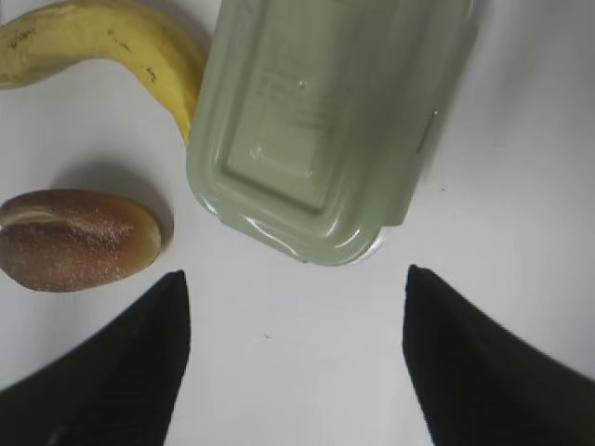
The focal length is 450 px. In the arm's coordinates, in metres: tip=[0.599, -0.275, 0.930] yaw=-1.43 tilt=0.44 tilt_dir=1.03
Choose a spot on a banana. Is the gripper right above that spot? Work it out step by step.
Banana: pixel (57, 36)
Spot straight below the gripper: (356, 237)
Offset right in the picture ≈ -0.179 m
Offset up in the picture ≈ 0.098 m
Picture right, in the arm's axes = (cos(yaw), sin(yaw)) = (cos(-1.43), sin(-1.43)) = (0.140, -0.990)
Picture up, in the arm's axes = (-sin(yaw), cos(yaw)) = (0.990, 0.140)
Move = offset right × picture right + offset up × picture up = -0.179 × (0.140, -0.990) + 0.098 × (0.990, 0.140) = (0.072, 0.191) m
Goal = tip + move = (0.599, -0.275) + (0.072, 0.191) = (0.671, -0.084) m
Length of the move = √(0.072² + 0.191²) = 0.204 m
Lined up (within 0.02 m)? 0.204 ≥ 0.02, so no
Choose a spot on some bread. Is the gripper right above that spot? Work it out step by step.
Bread: pixel (67, 241)
Spot straight below the gripper: (356, 237)
Offset right in the picture ≈ -0.168 m
Offset up in the picture ≈ -0.017 m
Picture right, in the arm's axes = (cos(yaw), sin(yaw)) = (cos(-1.43), sin(-1.43)) = (0.140, -0.990)
Picture up, in the arm's axes = (-sin(yaw), cos(yaw)) = (0.990, 0.140)
Move = offset right × picture right + offset up × picture up = -0.168 × (0.140, -0.990) + (-0.017) × (0.990, 0.140) = (-0.040, 0.164) m
Goal = tip + move = (0.599, -0.275) + (-0.040, 0.164) = (0.559, -0.111) m
Length of the move = √((-0.040)² + 0.164²) = 0.169 m
Lined up (within 0.02 m)? 0.169 ≥ 0.02, so no
